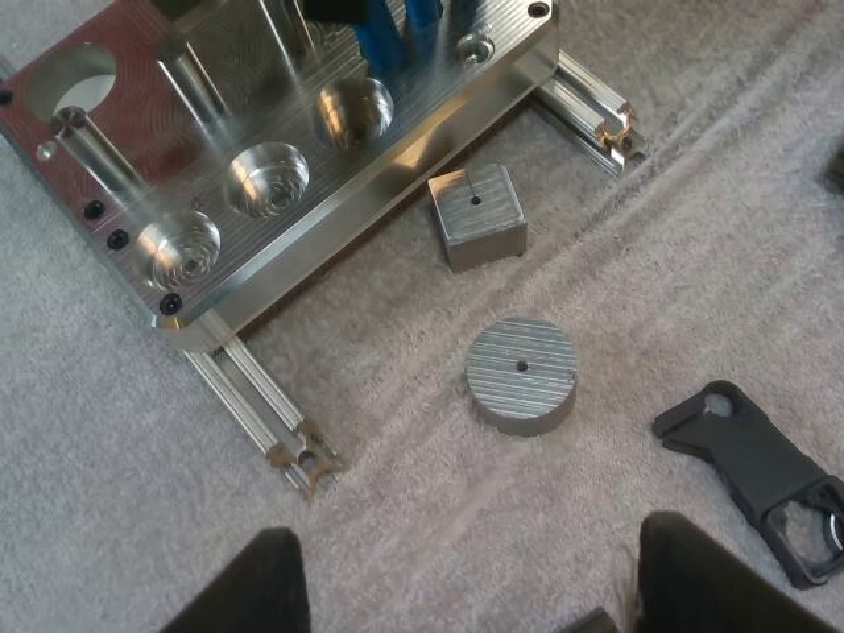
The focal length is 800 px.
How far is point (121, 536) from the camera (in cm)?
38.2
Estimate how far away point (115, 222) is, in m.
0.380
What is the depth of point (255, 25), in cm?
41.4
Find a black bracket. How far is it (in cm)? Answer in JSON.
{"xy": [758, 468], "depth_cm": 34.1}
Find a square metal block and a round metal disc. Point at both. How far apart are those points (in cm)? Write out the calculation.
Square metal block: pixel (478, 215), depth ≈ 38.8 cm
Round metal disc: pixel (522, 375), depth ≈ 35.5 cm
Gap across the image ≈ 7.8 cm
Depth gap = 38.8 − 35.5 = 3.3 cm
Straight-line distance = √(gap across the image² + depth gap²) = √(7.8² + 3.3²) = 8.5 cm
